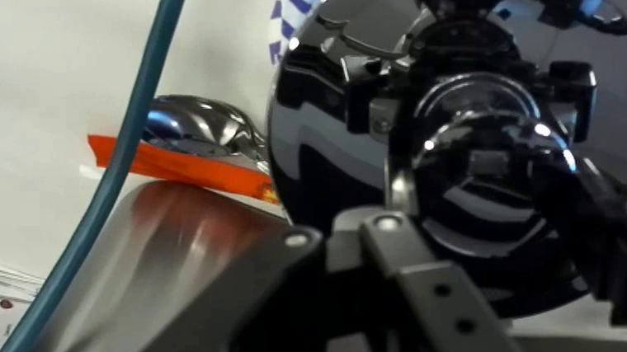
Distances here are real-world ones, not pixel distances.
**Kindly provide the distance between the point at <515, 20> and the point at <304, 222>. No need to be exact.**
The distance is about 10 centimetres.

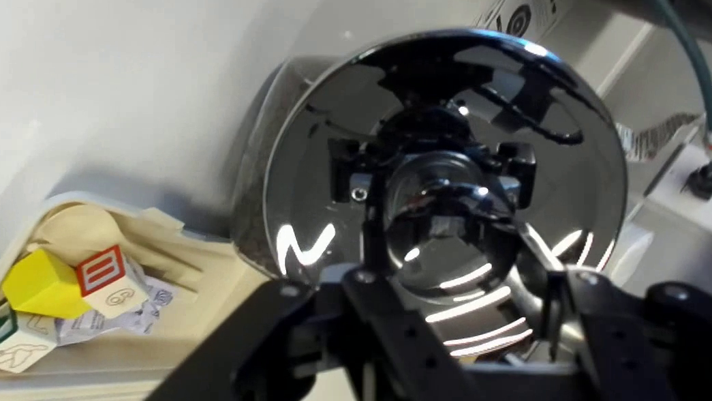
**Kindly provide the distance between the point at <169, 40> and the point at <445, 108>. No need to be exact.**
The distance is about 19 centimetres.

